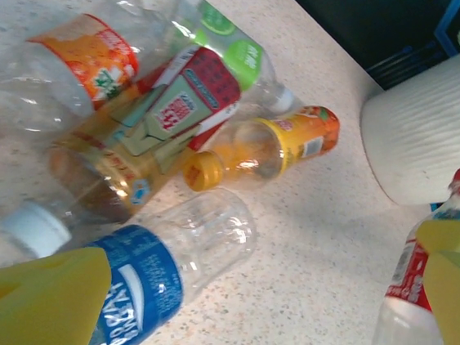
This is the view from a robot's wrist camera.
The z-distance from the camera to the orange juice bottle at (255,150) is 28.0 centimetres.
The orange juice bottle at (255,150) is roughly 5.7 centimetres across.
